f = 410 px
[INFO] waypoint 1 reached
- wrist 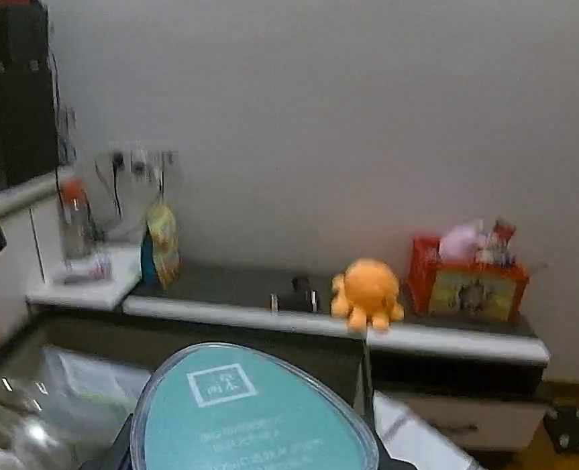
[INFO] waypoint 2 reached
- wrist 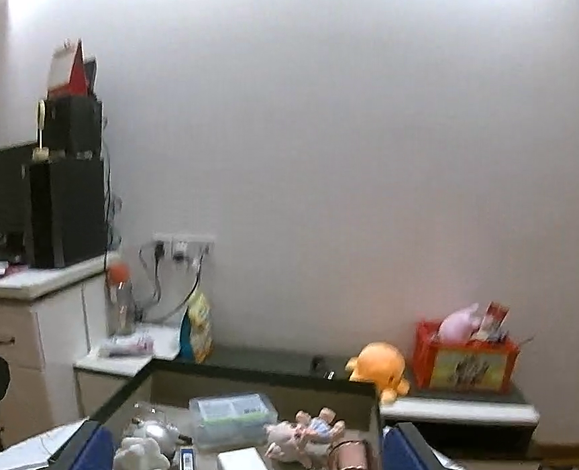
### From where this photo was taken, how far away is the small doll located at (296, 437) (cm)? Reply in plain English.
Somewhere near 36.6 centimetres.

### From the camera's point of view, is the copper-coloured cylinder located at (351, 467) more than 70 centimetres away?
no

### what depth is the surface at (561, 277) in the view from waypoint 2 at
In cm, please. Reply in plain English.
Its depth is about 130.4 centimetres.

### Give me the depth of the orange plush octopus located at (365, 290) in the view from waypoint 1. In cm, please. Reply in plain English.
Approximately 99.8 centimetres.

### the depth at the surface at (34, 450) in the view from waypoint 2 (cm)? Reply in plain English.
Depth: 33.3 centimetres.

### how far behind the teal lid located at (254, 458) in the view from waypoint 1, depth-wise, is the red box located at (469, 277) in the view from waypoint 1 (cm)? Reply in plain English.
Close to 95.9 centimetres.

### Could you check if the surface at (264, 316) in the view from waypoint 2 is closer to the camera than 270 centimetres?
yes

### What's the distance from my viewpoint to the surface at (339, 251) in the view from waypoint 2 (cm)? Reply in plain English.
139.3 centimetres, roughly.

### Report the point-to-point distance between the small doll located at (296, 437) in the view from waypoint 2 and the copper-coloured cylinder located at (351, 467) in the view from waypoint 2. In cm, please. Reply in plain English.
They're about 7.7 centimetres apart.

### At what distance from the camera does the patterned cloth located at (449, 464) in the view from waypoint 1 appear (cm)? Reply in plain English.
Approximately 23.9 centimetres.

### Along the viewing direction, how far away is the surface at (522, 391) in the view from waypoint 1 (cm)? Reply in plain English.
Somewhere near 93.8 centimetres.

